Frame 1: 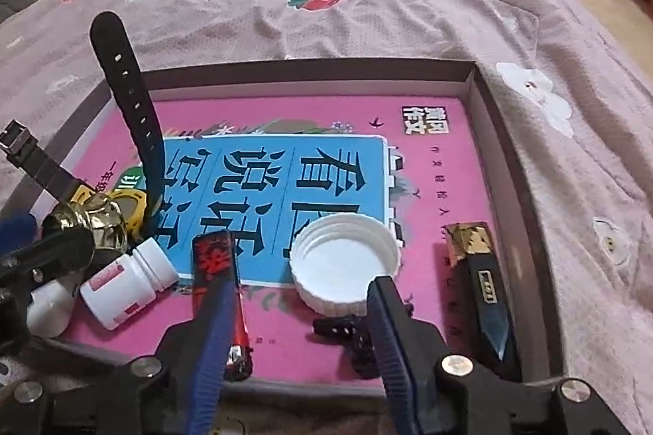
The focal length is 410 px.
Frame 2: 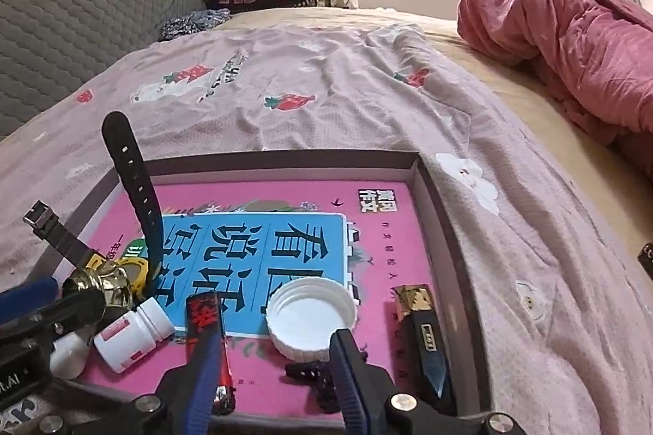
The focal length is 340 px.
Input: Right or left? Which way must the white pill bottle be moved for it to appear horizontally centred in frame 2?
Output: right
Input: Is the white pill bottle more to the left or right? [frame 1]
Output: left
